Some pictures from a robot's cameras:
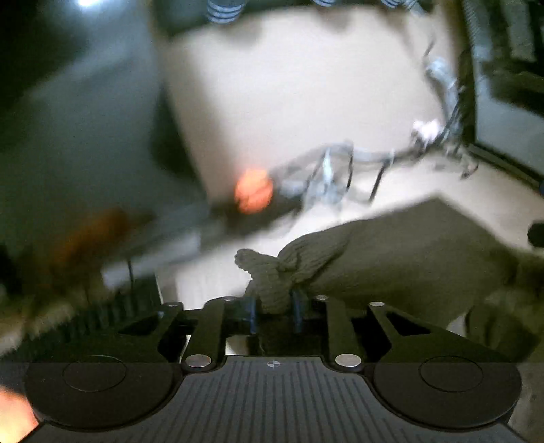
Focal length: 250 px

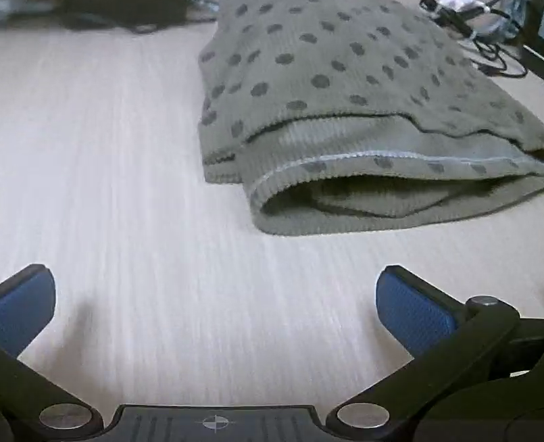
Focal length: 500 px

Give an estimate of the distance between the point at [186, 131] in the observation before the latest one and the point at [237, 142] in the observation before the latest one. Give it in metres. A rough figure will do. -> 0.08 meters
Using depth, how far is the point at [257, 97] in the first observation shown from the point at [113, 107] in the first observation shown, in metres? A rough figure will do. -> 0.21 meters
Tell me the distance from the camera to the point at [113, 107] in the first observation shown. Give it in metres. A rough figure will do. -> 0.18 meters
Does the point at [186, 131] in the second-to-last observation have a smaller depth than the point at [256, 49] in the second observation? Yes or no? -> no
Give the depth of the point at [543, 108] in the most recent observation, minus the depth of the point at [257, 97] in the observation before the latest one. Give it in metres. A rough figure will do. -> 0.07 meters
